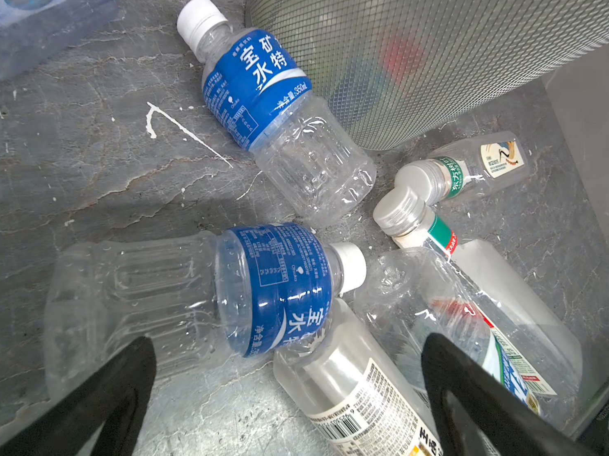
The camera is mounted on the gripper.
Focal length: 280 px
If a right-to-left scan line sweeps across the photo, does it pass the gripper before or after the white cap seen at 349,253?
After
Suppose the wrist-camera picture is spun 180 degrees. Of the white cap seen at 349,253 or the blue-labelled bottle seen at 280,122, which ends up closer to the image's top?
The white cap
